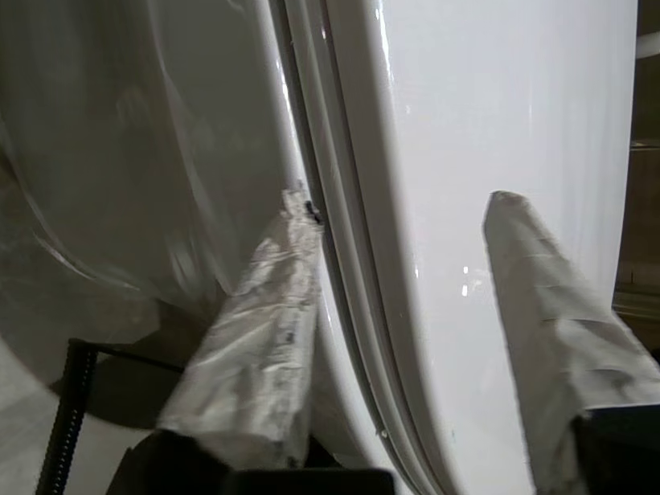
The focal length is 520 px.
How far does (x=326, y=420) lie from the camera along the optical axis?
0.269 metres

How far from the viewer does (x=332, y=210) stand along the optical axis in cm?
20.9

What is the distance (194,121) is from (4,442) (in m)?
0.478

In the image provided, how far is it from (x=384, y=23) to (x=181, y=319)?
553mm

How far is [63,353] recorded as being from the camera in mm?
574

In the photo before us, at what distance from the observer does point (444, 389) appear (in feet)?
0.790

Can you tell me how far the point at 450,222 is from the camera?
0.756 ft

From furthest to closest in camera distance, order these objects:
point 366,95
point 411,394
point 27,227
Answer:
point 27,227 → point 411,394 → point 366,95

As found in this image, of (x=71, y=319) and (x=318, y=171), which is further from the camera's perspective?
(x=71, y=319)

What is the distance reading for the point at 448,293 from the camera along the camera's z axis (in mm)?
235

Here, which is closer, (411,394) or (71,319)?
(411,394)

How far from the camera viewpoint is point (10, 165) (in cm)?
52.9

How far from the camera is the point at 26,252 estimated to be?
543mm

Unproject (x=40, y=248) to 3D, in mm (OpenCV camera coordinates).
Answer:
(-298, 1, 552)

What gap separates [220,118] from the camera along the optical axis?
0.707 ft

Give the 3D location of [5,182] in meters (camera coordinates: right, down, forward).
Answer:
(-0.319, -0.064, 0.526)

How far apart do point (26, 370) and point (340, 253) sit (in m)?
0.473

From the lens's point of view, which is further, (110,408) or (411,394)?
(110,408)

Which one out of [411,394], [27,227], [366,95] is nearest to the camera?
[366,95]

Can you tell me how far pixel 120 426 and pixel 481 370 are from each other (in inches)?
19.37

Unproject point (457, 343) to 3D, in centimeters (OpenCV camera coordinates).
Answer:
(6.0, 4.6, 24.6)

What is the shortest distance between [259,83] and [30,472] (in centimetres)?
54.6

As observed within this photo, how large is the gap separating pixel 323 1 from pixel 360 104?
37mm
